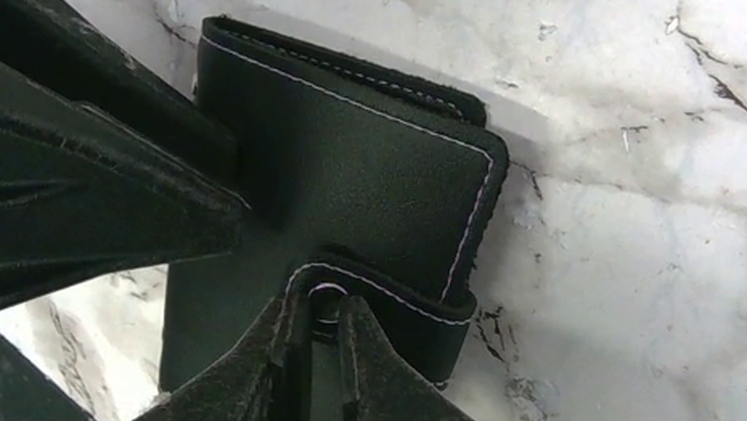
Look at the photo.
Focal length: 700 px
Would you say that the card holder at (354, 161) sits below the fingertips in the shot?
no
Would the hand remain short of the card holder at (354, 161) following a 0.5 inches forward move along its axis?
yes
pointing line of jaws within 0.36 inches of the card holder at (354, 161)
no
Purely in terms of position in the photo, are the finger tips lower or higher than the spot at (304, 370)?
higher
